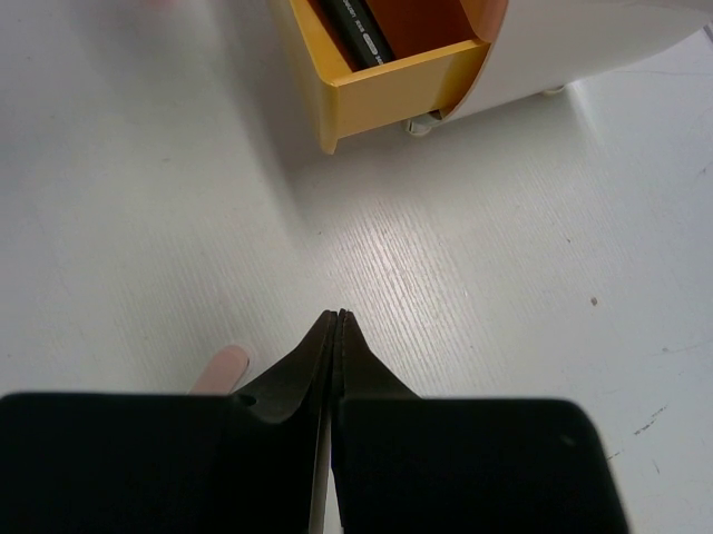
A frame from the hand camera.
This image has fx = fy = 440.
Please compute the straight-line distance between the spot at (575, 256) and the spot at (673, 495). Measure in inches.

8.3 inches

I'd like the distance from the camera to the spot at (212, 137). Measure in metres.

0.360 metres

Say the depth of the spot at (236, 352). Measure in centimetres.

30.5 centimetres

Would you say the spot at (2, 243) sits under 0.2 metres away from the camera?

No

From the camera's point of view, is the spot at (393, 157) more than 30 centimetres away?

Yes

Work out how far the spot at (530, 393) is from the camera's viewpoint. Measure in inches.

13.9 inches

